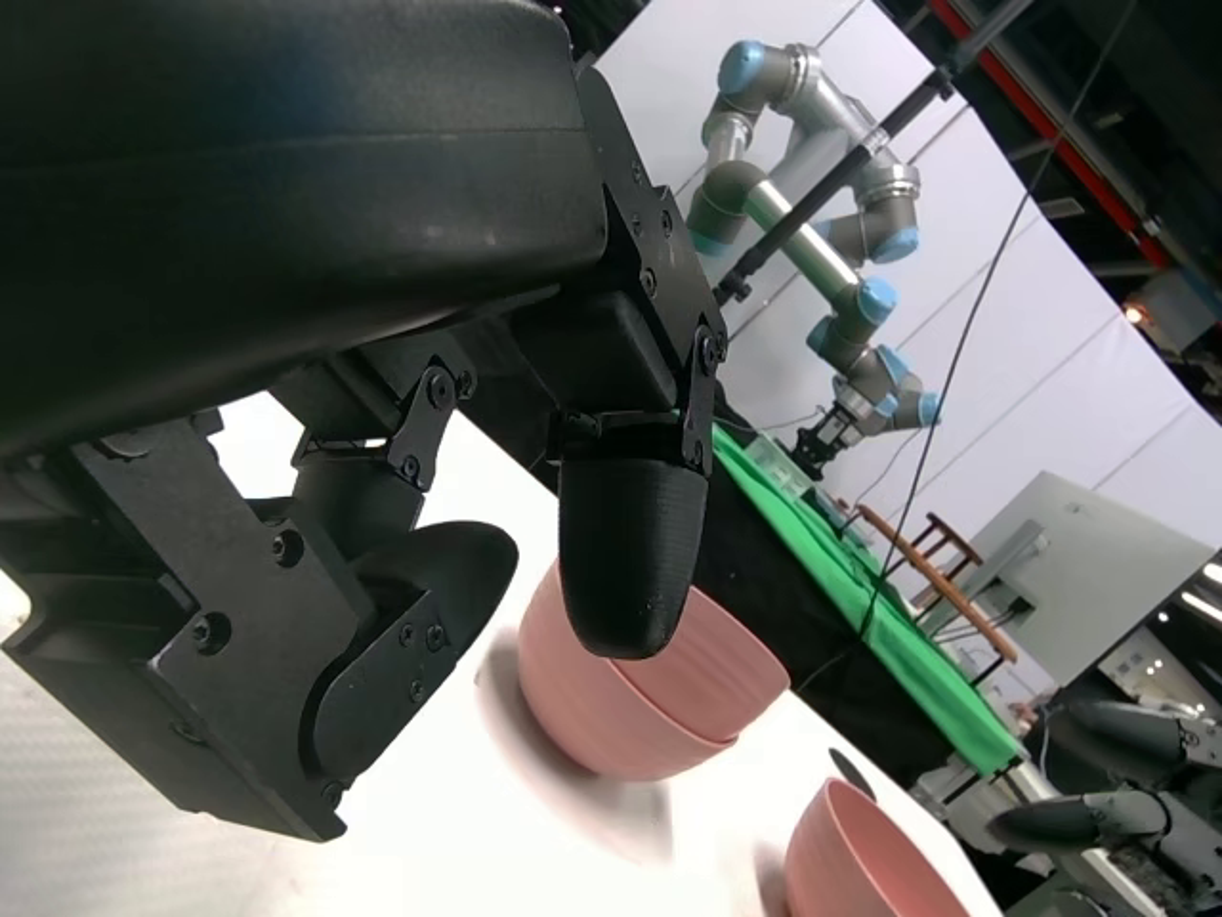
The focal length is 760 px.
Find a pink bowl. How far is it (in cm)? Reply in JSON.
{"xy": [715, 679], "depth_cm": 31.3}
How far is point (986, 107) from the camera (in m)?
3.938
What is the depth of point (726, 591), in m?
1.044
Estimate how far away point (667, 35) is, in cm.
211.9
